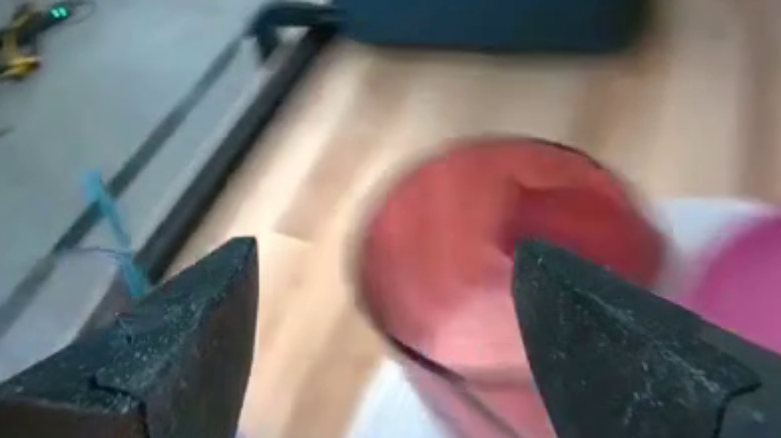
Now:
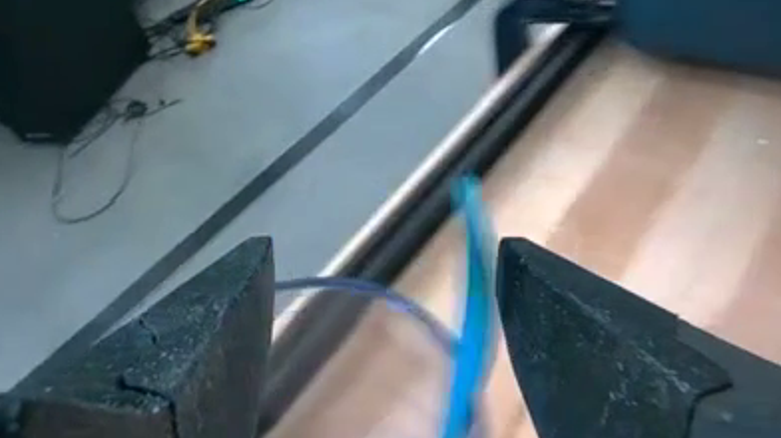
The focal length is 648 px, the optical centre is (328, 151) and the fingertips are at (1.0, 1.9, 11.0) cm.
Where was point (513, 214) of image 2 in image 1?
[270, 182]
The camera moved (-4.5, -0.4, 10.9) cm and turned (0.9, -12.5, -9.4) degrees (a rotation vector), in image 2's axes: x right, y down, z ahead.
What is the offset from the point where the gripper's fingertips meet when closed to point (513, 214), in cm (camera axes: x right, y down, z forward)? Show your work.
Same point in image 1: (270, 182)
Lens distortion: small
Corrected for the turn = (270, 182) rotated by (-0.9, 12.5, 9.4) degrees = (406, 194)
Disparity in x = 406 - 513 = -107 px
Pixels from centre = 406 - 328 = 78 px
Depth = (focal length * move right - pixels from centre * move ahead) / disparity = (648 * (-4.5) - 78 * 10.9) / (-107) = (-2916 - 850.2) / (-107) = -3766.2 / (-107) = 35.2 cm
Right of the camera = (x - centre x) * depth / focal length = (513 - 328) * 35.2 / 648 = 10.0 cm
Down from the camera = (y - centre y) * depth / focal length = (214 - 151) * 35.2 / 648 = 3.4 cm
From the fingertips = (right, down, depth) - fingertips = (10.0, 3.4, 35.2) - (1.0, 1.9, 11.0) = (9.0, 1.5, 24.2) cm
Between the fingers? no
